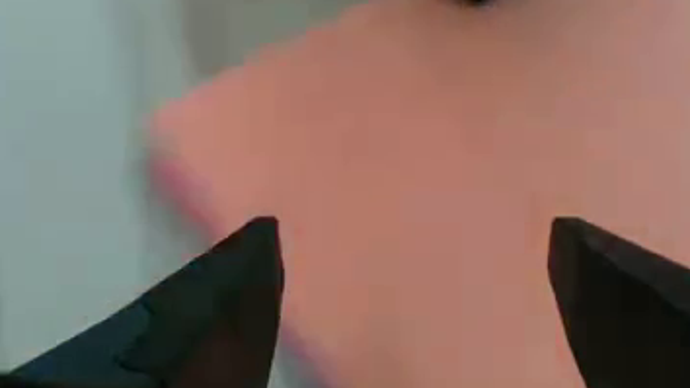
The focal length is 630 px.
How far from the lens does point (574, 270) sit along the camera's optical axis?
96 millimetres

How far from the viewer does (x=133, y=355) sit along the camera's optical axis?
6.1cm

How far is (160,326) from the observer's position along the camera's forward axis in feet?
0.220

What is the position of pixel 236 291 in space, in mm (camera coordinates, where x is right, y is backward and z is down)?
(-13, -77, 11)

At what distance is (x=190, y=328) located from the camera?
0.219 feet

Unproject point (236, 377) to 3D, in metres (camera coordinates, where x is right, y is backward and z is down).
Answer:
(-0.013, -0.080, 0.022)

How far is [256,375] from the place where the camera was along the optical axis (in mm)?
90

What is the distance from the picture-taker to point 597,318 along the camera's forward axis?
0.089 m

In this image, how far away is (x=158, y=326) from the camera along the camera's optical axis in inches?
2.63

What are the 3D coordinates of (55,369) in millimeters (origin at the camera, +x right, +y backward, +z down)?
(-26, -58, 15)

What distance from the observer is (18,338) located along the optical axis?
11.2 centimetres

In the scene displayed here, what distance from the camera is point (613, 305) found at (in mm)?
85
